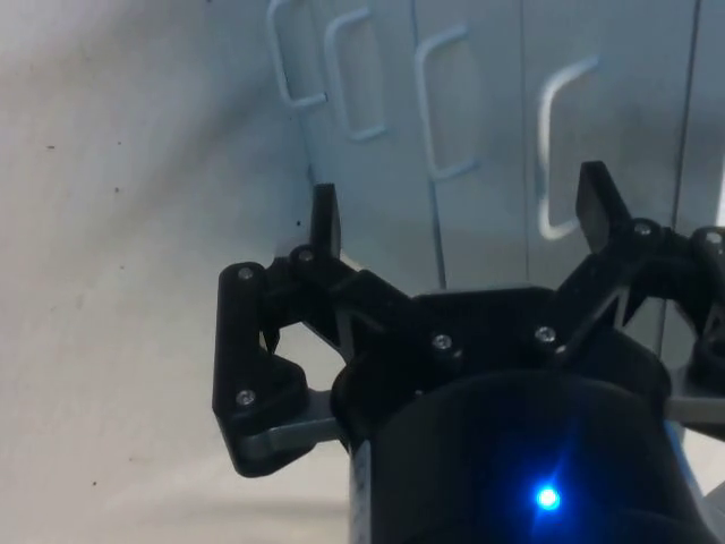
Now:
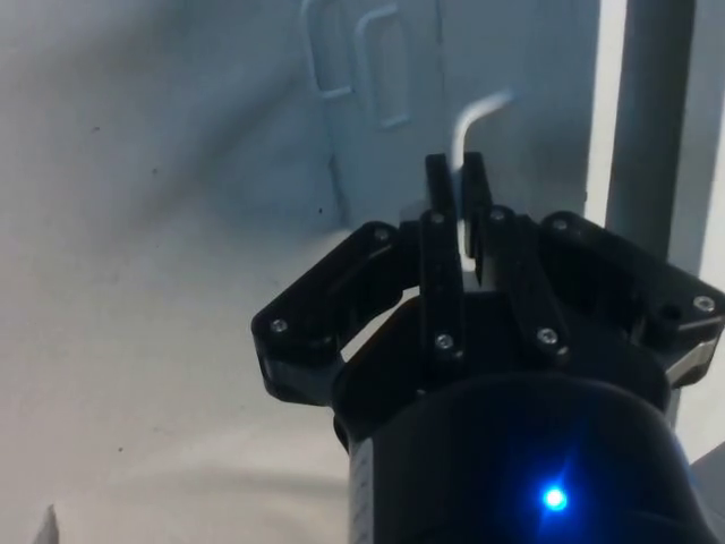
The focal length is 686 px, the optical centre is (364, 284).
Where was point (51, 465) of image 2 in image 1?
[22, 502]
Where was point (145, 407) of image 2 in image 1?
[120, 437]
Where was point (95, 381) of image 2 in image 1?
[64, 413]
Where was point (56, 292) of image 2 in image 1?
[15, 323]
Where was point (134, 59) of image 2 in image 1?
[87, 70]
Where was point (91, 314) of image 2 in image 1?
[55, 344]
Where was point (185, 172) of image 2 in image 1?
[150, 189]
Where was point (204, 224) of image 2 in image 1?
[174, 243]
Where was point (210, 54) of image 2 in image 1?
[171, 62]
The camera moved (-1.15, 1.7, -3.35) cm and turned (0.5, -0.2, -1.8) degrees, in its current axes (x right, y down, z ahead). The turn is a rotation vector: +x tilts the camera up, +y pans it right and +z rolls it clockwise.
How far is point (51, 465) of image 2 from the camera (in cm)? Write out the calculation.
Same point in image 1: (22, 502)
Lens distortion: small
With the camera's turn undone = (22, 502) rotated by (-0.5, 0.2, 1.8) degrees = (17, 497)
Parallax in x = 17 - 51 = -34 px
Pixels from centre = 17 - 364 = -347 px
Depth = (focal length × move right - pixels from centre × move ahead) / parallax = (686 × (-1.15) - (-347) × (-3.35)) / (-34) = (-788.9 - 1162.45) / (-34) = -1951.35 / (-34) = 57.4 cm
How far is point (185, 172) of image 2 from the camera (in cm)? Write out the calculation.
Same point in image 1: (150, 189)
Lens distortion: small
With the camera's turn undone = (150, 189) rotated by (-0.5, 0.2, 1.8) degrees = (156, 189)
Parallax in x = 156 - 185 = -29 px
Pixels from centre = 156 - 364 = -208 px
Depth = (focal length × move right - pixels from centre × move ahead) / parallax = (686 × (-1.15) - (-208) × (-3.35)) / (-29) = (-788.9 - 696.8) / (-29) = -1485.7 / (-29) = 51.2 cm
